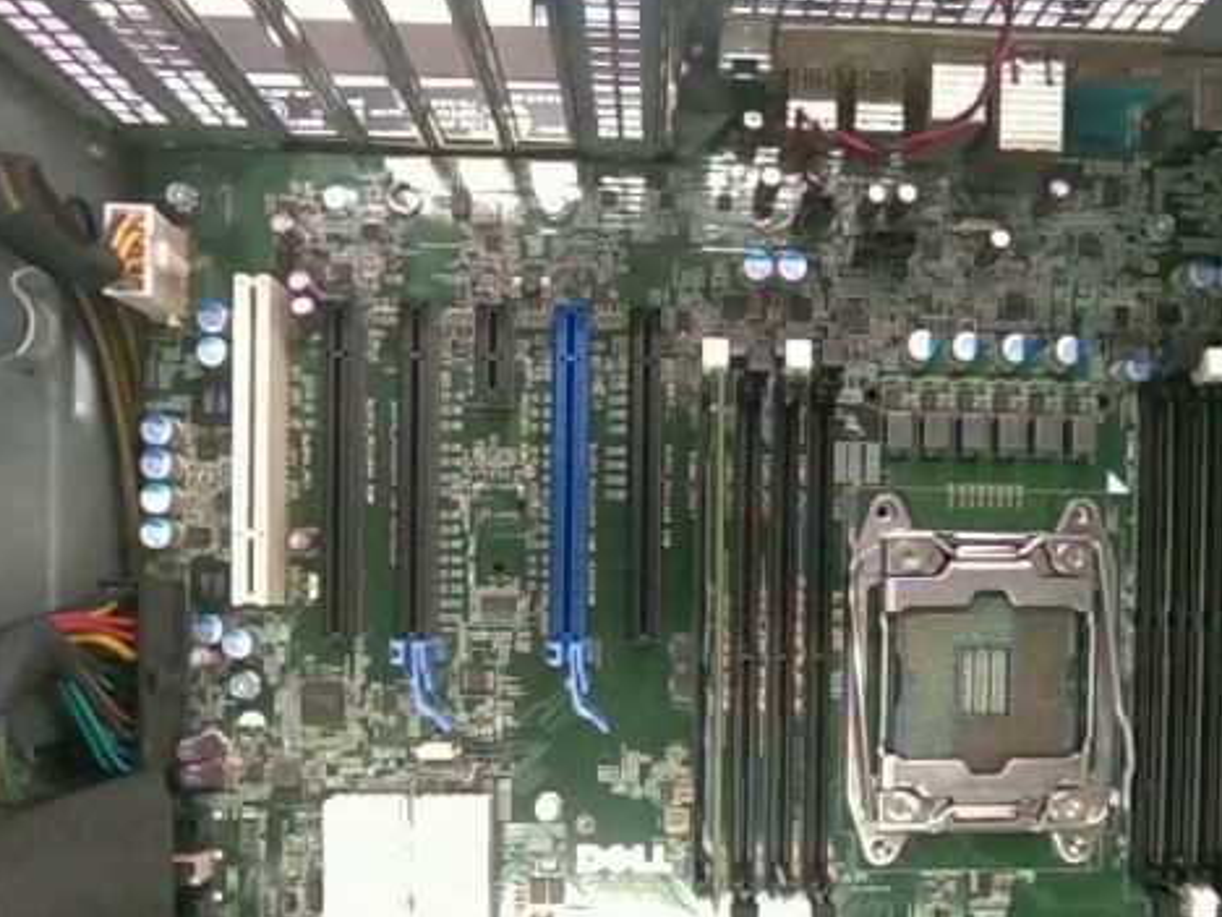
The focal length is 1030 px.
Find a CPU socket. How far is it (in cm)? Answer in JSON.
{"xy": [990, 727], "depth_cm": 29.0}
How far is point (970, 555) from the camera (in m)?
0.288
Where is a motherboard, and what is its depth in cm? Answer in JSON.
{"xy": [745, 552], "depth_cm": 28.7}
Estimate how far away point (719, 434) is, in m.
0.283
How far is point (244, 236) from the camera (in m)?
0.280
